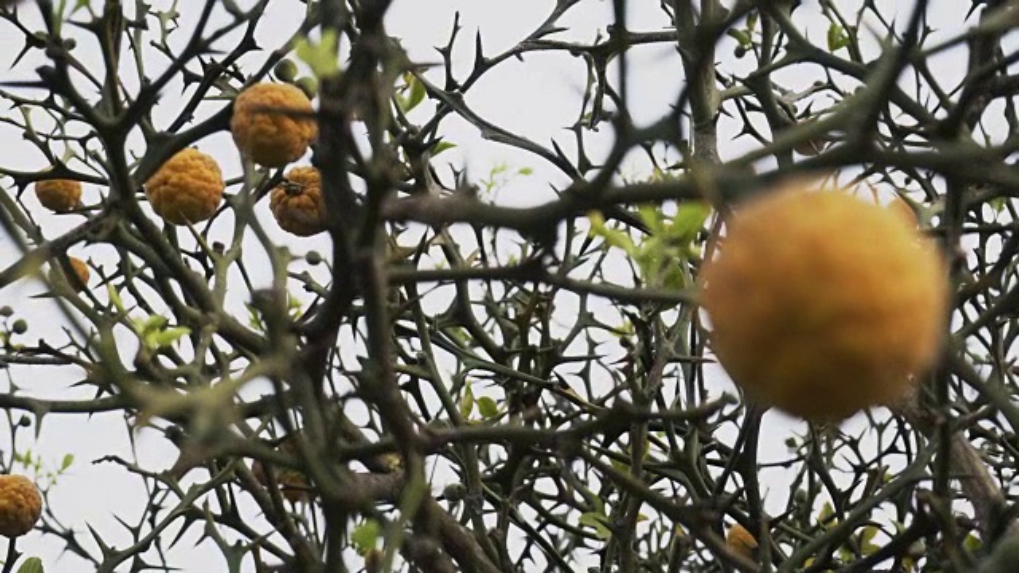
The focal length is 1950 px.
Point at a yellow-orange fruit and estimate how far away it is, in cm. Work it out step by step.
Position in the image: (825, 303)
Edges: (710, 261), (937, 347)
Apparent size = sqrt((937 - 710)^2 + (347 - 261)^2) = 243 px
Physical size ≈ 4.3 cm
Distance from the camera = focal length * physical size / apparent size = 1950 * 4.3 / 243 = 34.5 cm
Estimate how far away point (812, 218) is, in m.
0.349
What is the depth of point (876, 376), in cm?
34.8
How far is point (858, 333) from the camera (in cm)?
34.3
